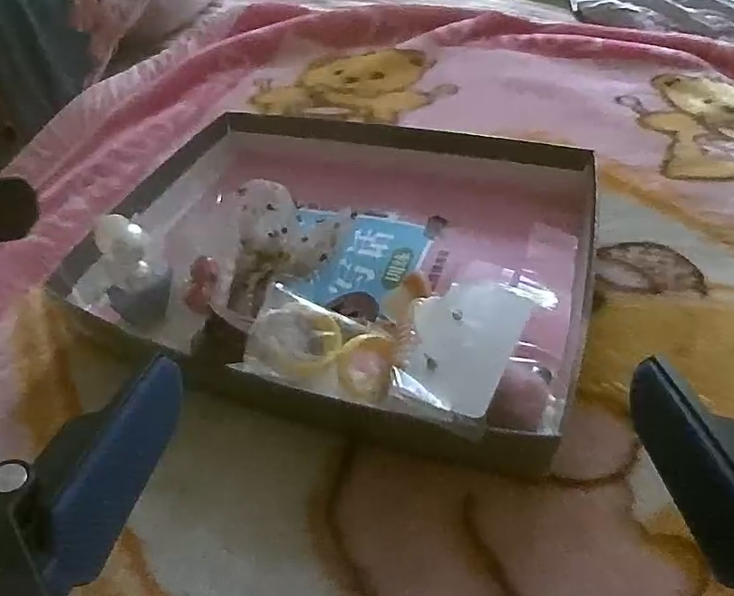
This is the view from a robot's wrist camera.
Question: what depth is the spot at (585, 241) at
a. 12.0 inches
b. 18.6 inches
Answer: a.

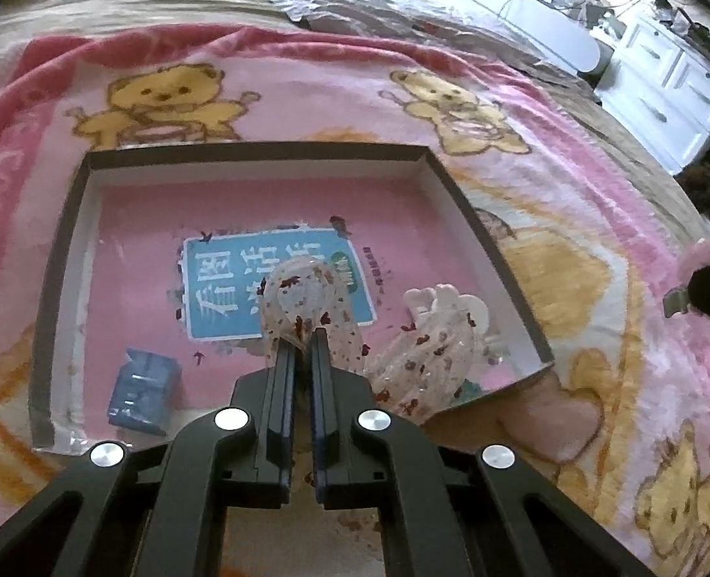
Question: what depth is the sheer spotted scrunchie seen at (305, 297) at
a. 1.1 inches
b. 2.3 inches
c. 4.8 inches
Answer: c.

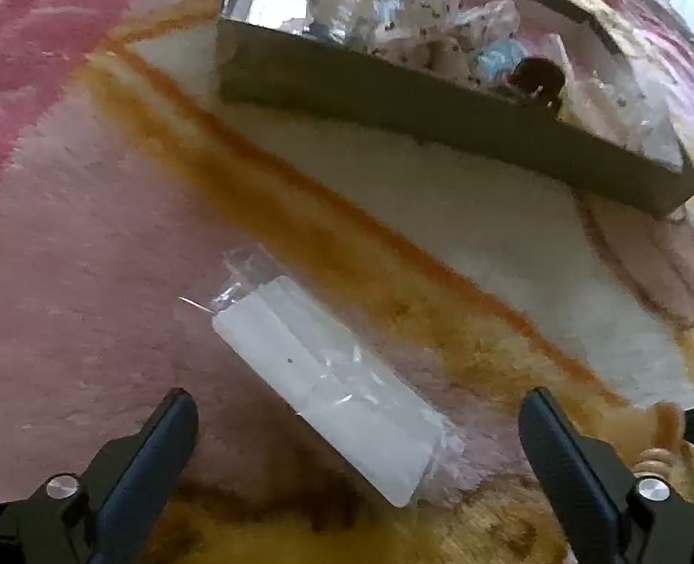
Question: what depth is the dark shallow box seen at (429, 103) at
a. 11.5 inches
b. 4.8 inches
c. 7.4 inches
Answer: c.

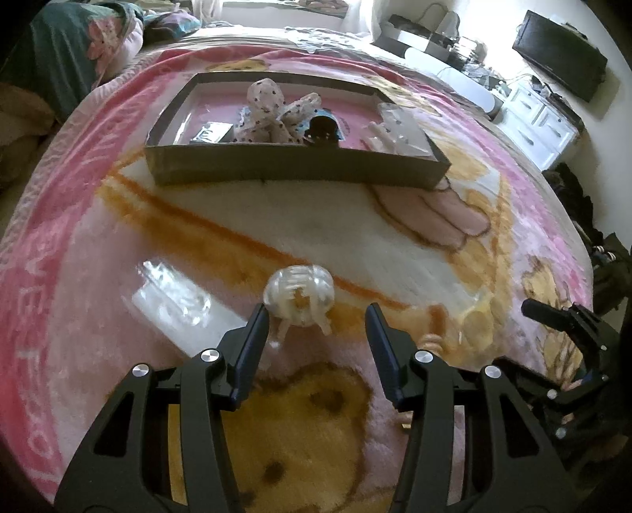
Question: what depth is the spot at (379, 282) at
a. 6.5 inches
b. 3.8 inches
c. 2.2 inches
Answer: a.

